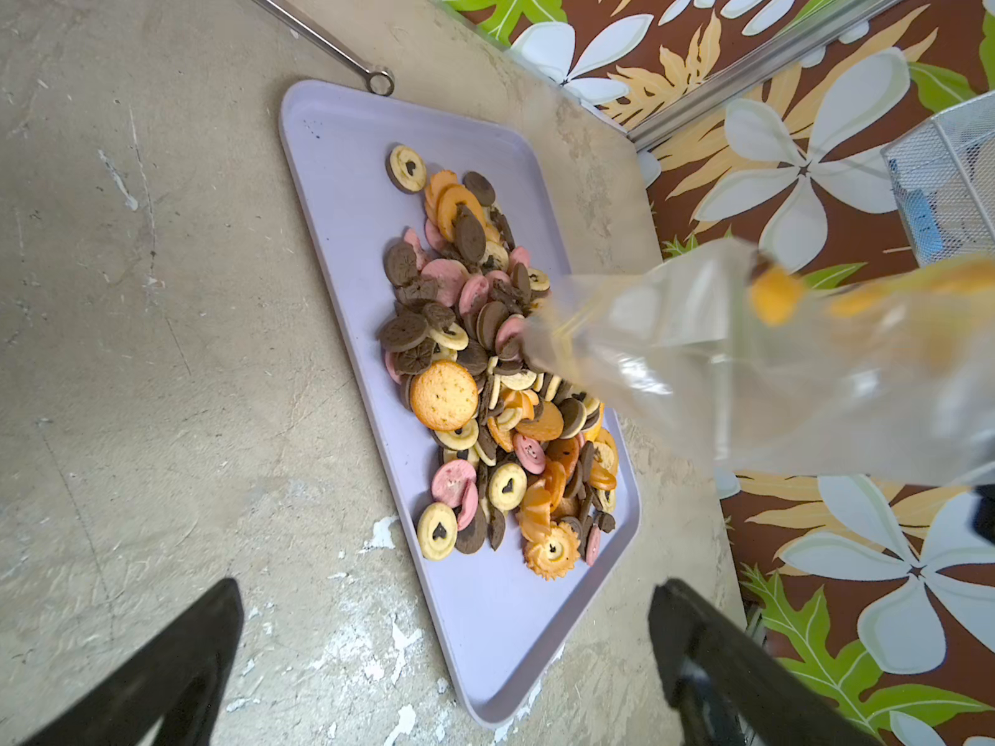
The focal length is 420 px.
[request] does the gripper need to shift left to line up with the lavender plastic tray @ (505, 617)
[reply] No
[request] Ignoring left-right and up-down, how far ahead of the fingers along the approach axis is the lavender plastic tray @ (505, 617), in cm?
[reply] 12.0 centimeters
[request] how much up/down does the arm need to go, in the gripper's frame, to face the lavender plastic tray @ (505, 617) straight on
[cm]
[reply] 18.2 centimeters down
